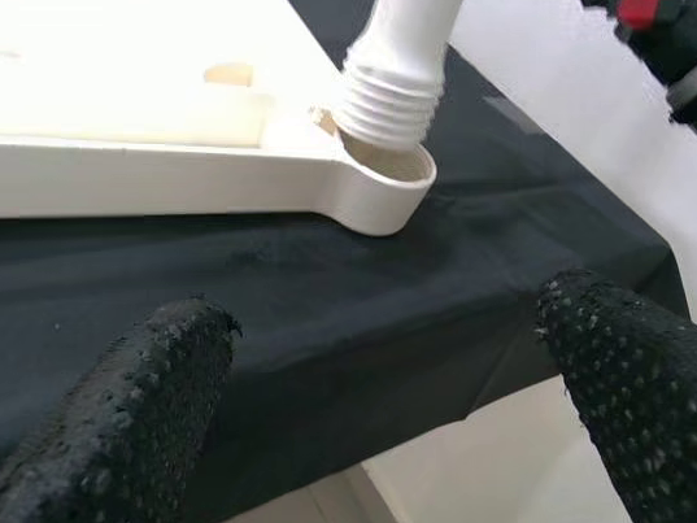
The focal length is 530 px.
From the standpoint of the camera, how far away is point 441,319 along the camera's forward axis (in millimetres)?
275

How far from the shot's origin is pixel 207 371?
8.5 centimetres

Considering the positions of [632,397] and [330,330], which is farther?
[330,330]

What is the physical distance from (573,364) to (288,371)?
15.9 centimetres

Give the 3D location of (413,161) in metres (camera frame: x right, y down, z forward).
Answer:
(0.036, -0.055, 0.291)

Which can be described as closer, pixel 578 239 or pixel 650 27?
pixel 650 27

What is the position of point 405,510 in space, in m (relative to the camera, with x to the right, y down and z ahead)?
(0.083, 0.363, 0.761)

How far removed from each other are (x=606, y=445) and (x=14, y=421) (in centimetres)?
18.0

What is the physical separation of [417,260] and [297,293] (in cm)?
7.9

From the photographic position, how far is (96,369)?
0.07 meters

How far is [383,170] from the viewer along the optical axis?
289mm

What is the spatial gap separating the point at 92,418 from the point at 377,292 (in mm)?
210

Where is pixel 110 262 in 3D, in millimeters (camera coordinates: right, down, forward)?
(-101, 1, 225)

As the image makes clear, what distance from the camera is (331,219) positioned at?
0.29 m

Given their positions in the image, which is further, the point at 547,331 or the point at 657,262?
the point at 657,262

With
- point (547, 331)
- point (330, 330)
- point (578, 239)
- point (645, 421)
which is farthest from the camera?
point (578, 239)

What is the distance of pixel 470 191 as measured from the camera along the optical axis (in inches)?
14.57

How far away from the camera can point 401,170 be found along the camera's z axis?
29.2 centimetres

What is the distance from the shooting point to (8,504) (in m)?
0.05

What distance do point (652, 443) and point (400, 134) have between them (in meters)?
0.22

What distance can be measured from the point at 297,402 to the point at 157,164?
12.4 centimetres

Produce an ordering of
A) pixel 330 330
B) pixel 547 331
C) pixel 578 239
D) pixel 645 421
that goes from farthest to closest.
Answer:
pixel 578 239
pixel 330 330
pixel 547 331
pixel 645 421

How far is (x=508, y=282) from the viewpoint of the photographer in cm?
31.0
